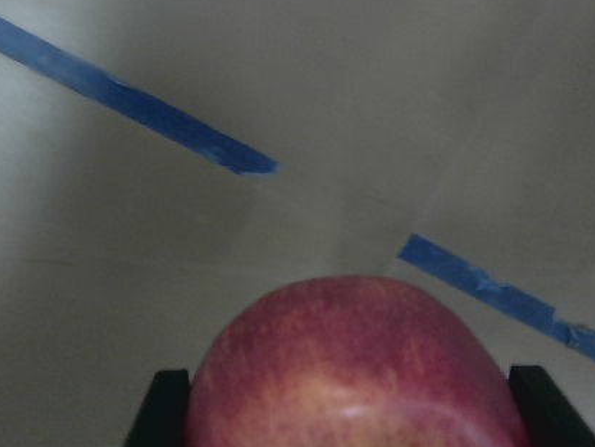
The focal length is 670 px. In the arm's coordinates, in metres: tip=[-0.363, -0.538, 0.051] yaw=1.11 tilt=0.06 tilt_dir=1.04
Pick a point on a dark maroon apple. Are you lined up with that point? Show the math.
Dark maroon apple: pixel (346, 388)
Spot straight below the gripper: (346, 393)
Error right in the image ≈ -0.003 m
Error up in the image ≈ 0.010 m
Image right, in the arm's axes = (cos(yaw), sin(yaw)) = (cos(1.11), sin(1.11)) = (0.445, 0.896)
Image up, in the arm's axes = (-sin(yaw), cos(yaw)) = (-0.896, 0.445)
Move = error right × image right + error up × image up = -0.003 × (0.445, 0.896) + 0.010 × (-0.896, 0.445) = (-0.010, 0.002) m
New position = tip + move = (-0.363, -0.538) + (-0.010, 0.002) = (-0.373, -0.536) m
Distance to move = √((-0.010)² + 0.002²) = 0.010 m
Lined up (within 0.02 m)? 0.010 < 0.02, so yes
